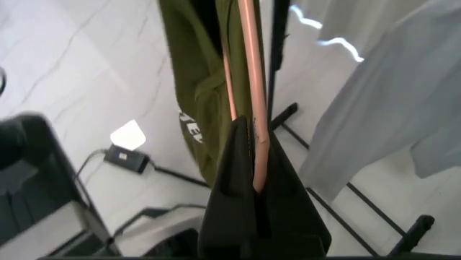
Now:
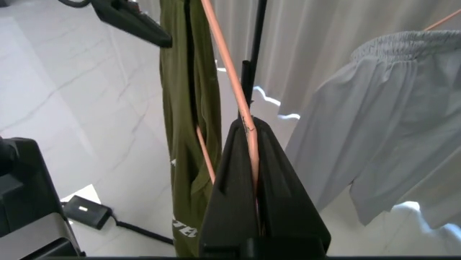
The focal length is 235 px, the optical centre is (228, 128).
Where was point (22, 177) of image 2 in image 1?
[35, 161]
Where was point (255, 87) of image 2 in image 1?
[290, 8]
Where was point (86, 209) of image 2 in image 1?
[126, 156]
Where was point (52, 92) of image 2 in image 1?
[72, 36]
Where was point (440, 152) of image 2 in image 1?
out of view
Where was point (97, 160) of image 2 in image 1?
[128, 107]
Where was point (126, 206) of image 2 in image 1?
[161, 150]
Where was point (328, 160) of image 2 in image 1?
[390, 121]
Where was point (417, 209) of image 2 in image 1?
out of view
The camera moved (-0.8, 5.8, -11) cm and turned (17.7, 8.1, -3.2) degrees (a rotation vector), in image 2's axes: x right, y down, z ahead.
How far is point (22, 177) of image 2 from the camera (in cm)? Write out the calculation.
In image 1: (35, 161)
Lens distortion: small
Corrected for the turn = (35, 161) rotated by (-17.7, -8.1, 3.2) degrees = (-58, 238)
Shift in x = -58 - 22 = -80 px
Pixels from centre = -58 - 228 = -286 px
Depth = (focal length * move right - pixels from centre * move ahead) / shift = (235 * (-0.8) - (-286) * (-11)) / (-80) = (-188 - 3146) / (-80) = -3334 / (-80) = 41.7 cm
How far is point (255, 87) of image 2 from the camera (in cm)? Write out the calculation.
In image 1: (290, 8)
Lens distortion: small
Corrected for the turn = (290, 8) rotated by (-17.7, -8.1, 3.2) degrees = (255, 93)
Shift in y = 93 - 87 = 6 px, too small to triangulate
Depth by eye ≈ 182.8 cm
